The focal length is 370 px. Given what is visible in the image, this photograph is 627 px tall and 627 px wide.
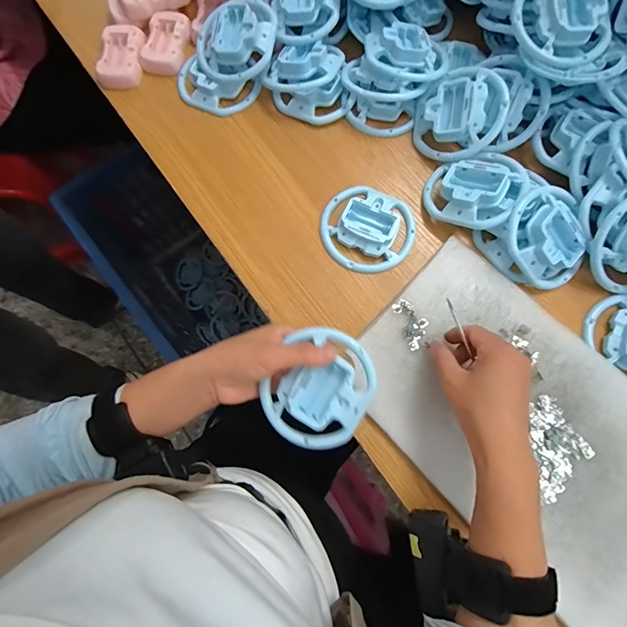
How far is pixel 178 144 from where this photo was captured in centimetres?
43.8

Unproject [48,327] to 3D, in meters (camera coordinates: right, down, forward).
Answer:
(-0.786, 0.040, 1.102)

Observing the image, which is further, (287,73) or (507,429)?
(287,73)

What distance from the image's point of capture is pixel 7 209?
3.522 feet

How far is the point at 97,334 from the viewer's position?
1123 millimetres

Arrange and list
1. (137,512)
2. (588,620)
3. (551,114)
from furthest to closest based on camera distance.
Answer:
(551,114) → (588,620) → (137,512)

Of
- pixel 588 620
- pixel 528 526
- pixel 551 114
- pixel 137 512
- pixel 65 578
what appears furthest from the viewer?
pixel 551 114

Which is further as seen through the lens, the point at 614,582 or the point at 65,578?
the point at 614,582

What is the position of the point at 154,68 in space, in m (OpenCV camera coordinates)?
(-0.201, -0.310, 0.464)

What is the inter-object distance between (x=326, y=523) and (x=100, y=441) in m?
0.37

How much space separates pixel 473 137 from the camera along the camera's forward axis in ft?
1.33

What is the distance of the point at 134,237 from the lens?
39.38 inches

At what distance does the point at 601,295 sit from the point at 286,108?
16.38 inches

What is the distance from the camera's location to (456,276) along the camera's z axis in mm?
396

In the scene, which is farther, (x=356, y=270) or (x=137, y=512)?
(x=356, y=270)

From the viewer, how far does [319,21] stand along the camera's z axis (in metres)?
0.44

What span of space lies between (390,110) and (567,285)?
28.4 cm

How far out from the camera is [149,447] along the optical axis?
31.9 cm

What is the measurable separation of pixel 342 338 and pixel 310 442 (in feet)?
0.32

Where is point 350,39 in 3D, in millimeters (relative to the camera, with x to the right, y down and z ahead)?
(48, -358, 479)

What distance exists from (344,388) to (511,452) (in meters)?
0.13

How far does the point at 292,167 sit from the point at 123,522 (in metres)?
0.38

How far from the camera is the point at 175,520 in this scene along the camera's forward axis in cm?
23.8
